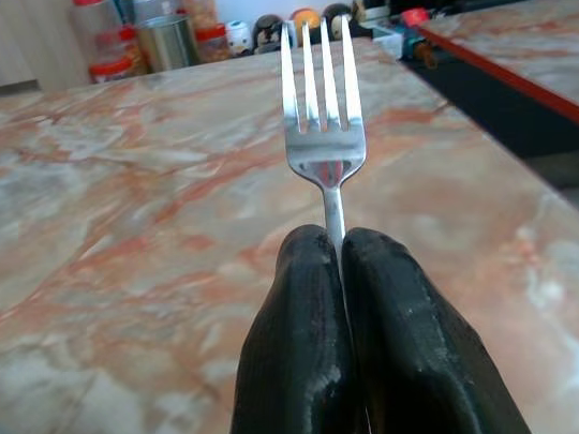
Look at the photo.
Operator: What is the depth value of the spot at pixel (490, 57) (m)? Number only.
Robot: 0.477
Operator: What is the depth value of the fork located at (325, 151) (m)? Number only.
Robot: 0.125
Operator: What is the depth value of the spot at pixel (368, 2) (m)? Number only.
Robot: 1.038
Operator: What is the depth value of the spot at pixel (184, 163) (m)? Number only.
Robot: 0.380
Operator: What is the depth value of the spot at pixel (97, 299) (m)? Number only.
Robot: 0.239
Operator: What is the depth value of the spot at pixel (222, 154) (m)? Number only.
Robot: 0.382
